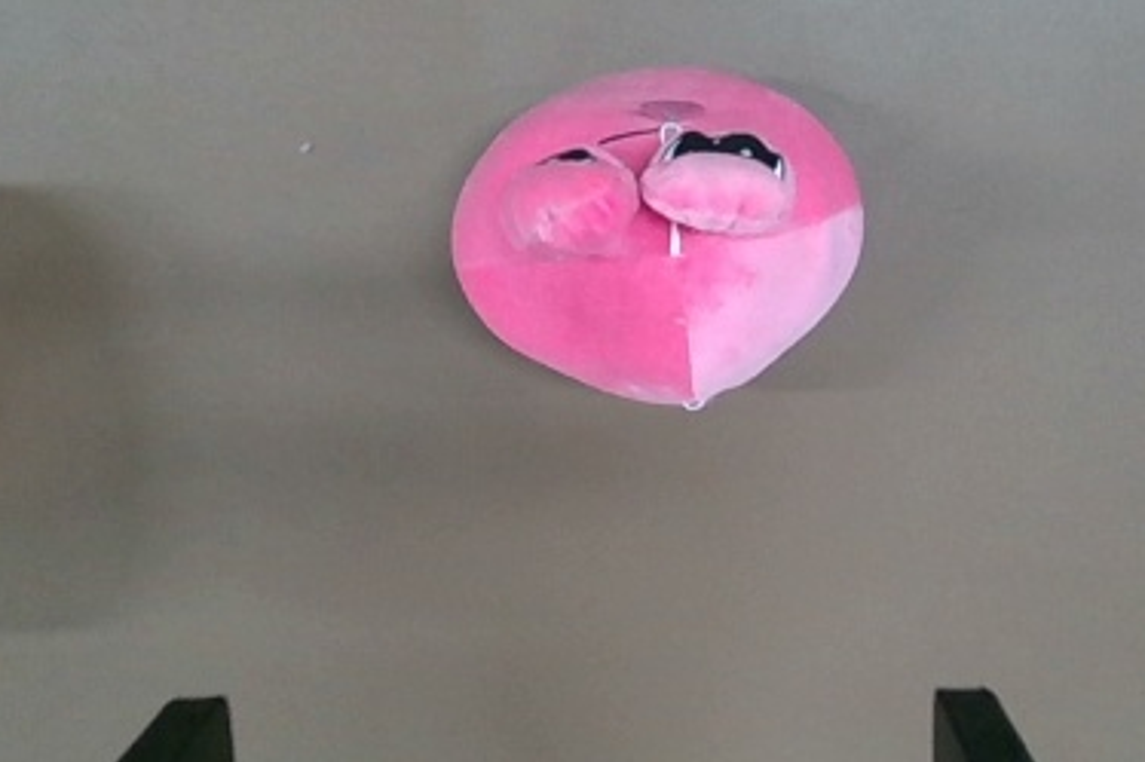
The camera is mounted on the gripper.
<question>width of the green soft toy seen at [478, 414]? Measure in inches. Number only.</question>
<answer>Not visible</answer>
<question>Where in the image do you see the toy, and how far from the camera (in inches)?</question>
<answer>[659, 234], 18.3 in</answer>
